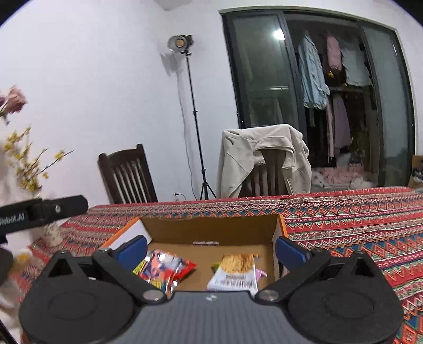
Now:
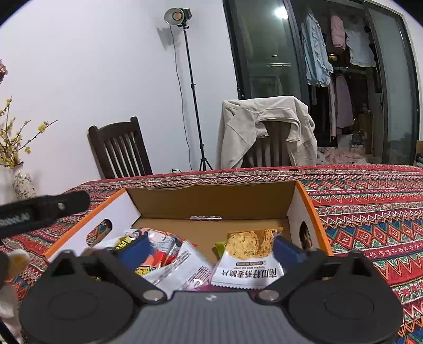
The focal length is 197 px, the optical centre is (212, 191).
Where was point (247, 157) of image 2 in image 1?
[246, 183]
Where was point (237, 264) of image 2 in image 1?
[226, 276]
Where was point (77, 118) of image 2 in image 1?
[87, 145]
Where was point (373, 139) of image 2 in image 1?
[370, 157]
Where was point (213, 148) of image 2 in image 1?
[214, 174]
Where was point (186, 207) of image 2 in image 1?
[190, 234]
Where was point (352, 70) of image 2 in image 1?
[349, 90]
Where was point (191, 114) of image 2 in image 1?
[193, 139]
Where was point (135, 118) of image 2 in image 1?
[141, 145]
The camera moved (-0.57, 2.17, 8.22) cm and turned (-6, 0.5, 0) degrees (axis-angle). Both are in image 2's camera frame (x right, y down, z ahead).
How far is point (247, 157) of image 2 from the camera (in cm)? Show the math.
Match in image 1: (246, 183)
Lens distortion: small
Corrected for the turn = (246, 183) rotated by (6, -0.5, 0) degrees = (245, 162)
Disparity in y = 162 - 157 = 5 px, too small to triangulate
Depth ≈ 112.3 cm
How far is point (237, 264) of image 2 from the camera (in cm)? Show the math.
Match in image 1: (226, 276)
Lens distortion: too large to triangulate
Depth ≈ 17.1 cm
